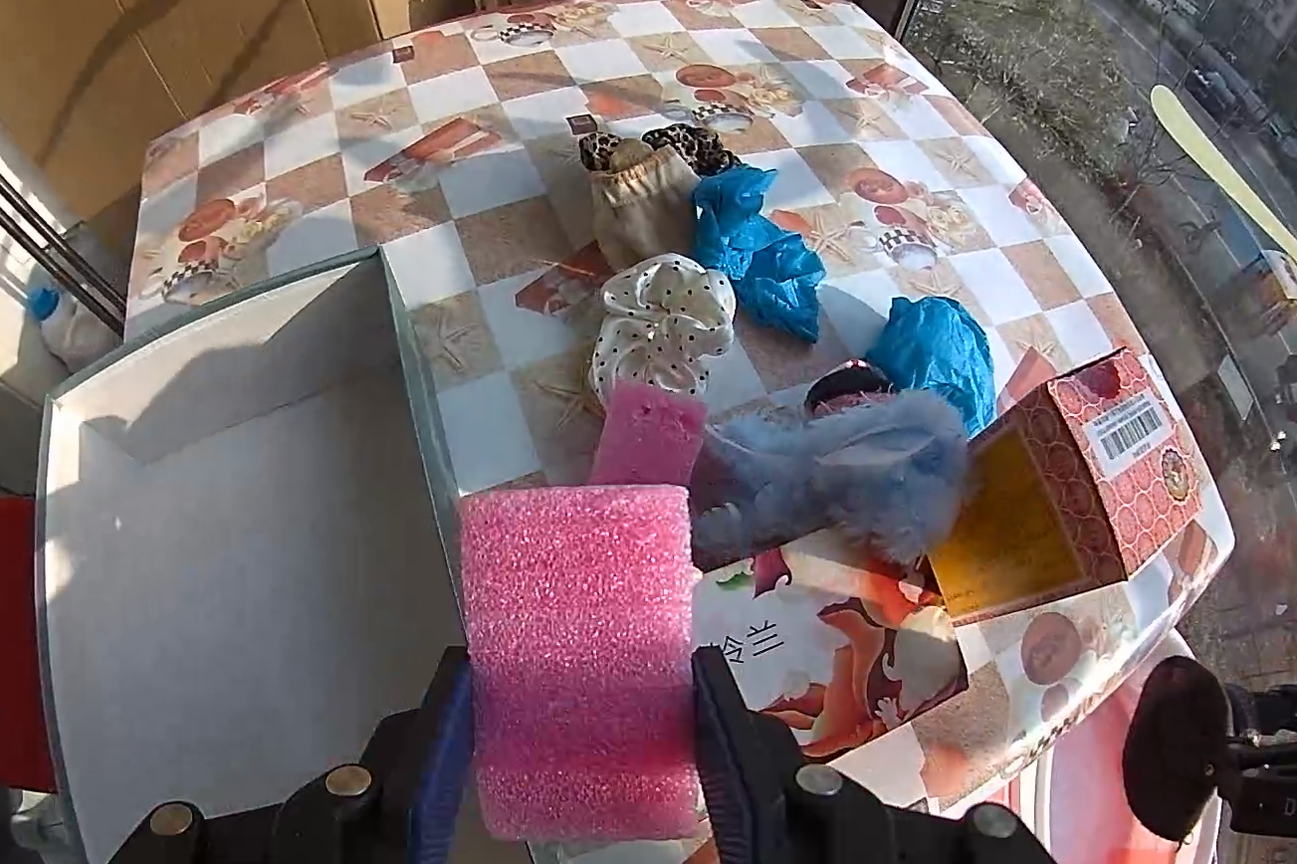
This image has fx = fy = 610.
1. If motion from the blue fluffy toy's position to the pink foam block near column 577, row 659's position continued one more equal step, would it end up to the right or left of the pink foam block near column 577, row 659?
Left
2. Suppose the camera faces due south. Is the pink foam block near column 577, row 659 on the west or east side of the blue fluffy toy?
East
3. Suppose both were swapped for identical balls at the same spots. Which ball would appear larger, the pink foam block near column 577, row 659 or the blue fluffy toy?
The pink foam block
4. Calling sorted(objects, key=lambda o: o.y) on pixel coordinates with y pointing down, which is first, the pink foam block near column 577, row 659 or the blue fluffy toy?
The blue fluffy toy
